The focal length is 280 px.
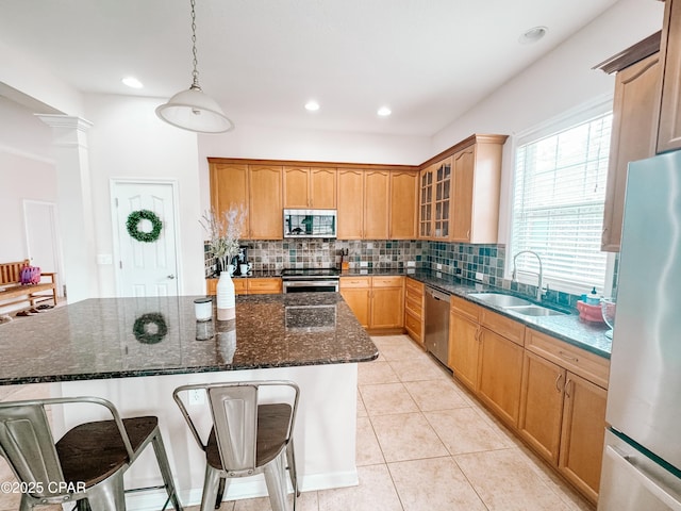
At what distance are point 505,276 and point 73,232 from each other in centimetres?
458

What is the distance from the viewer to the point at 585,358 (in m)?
1.51

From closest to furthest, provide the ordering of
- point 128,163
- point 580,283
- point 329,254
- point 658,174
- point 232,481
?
point 658,174
point 232,481
point 580,283
point 128,163
point 329,254

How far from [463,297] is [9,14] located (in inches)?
160

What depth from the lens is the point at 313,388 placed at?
5.09 ft

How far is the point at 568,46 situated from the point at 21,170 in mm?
8481

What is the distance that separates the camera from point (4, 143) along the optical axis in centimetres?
452

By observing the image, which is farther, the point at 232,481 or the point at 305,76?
the point at 305,76

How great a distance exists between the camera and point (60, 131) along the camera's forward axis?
3000 mm

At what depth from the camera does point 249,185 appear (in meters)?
3.91

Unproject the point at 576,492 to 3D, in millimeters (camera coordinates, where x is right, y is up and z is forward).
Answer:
(1363, -1369, 1644)

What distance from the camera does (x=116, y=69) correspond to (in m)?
2.65

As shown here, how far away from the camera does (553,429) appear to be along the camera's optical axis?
171 cm

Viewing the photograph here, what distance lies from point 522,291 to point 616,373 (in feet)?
5.28

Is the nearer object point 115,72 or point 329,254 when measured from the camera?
point 115,72

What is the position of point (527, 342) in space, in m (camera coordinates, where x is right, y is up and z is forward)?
(1.25, -0.58, 1.91)

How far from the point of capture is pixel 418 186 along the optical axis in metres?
4.27

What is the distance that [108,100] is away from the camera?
3.14 meters

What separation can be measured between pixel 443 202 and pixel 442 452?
260 cm

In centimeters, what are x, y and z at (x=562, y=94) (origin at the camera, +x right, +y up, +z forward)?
(174, 127, 223)

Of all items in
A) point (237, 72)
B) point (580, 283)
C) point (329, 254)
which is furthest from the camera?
point (329, 254)

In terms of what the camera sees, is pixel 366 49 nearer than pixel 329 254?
Yes

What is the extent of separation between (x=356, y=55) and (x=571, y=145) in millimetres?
1865
